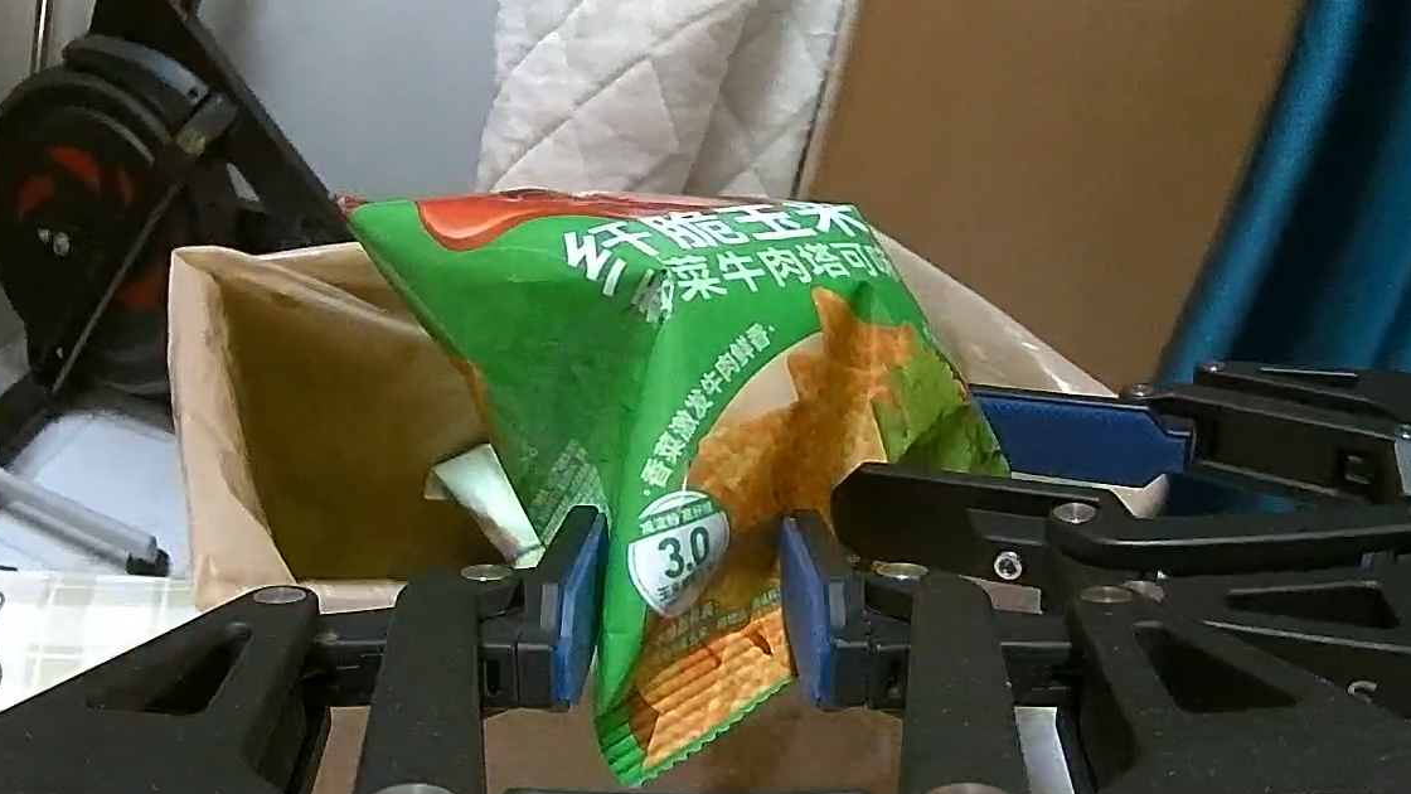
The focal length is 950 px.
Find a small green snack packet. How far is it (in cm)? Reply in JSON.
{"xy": [692, 368], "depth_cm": 15.0}
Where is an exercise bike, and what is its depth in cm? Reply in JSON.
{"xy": [125, 151], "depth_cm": 100.3}
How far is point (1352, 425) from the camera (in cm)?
15.5
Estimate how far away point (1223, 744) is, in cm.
6.0
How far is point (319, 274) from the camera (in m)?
0.33
